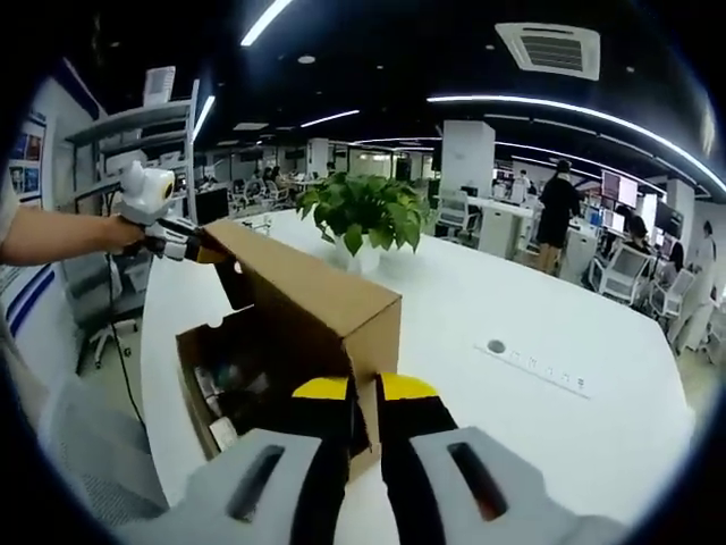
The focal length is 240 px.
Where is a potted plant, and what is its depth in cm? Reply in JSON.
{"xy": [369, 212], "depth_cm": 60.8}
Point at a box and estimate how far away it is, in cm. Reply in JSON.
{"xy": [311, 305], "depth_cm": 11.1}
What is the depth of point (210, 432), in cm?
17.4
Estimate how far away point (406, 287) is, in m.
0.642
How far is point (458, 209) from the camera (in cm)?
306.4
